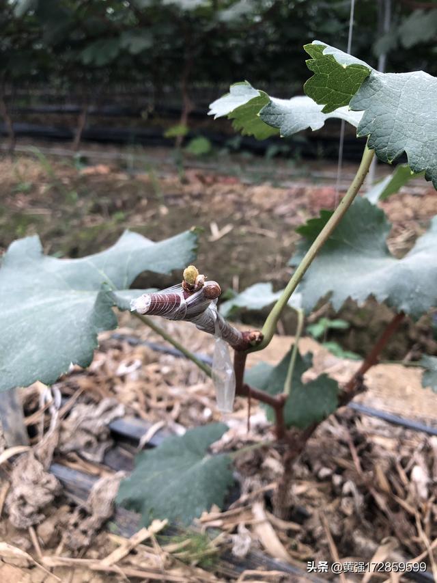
1. Which is nearer in depth, the white plastic grafting film at (222,370) or the plastic wrap on stem at (175,302)?
the plastic wrap on stem
2. Please estimate how far the white plastic grafting film at (222,370) lies from the plastic wrap on stem at (175,302).
approx. 6.8 centimetres
3. what depth is the leaf petiole at (315,249) at
approx. 26.4 centimetres
4. Find the depth of the large green grape leaf at (274,113).
approx. 26.1 centimetres
5. I want to know how far the point at (188,462) is from the camera.
approx. 37.8 centimetres
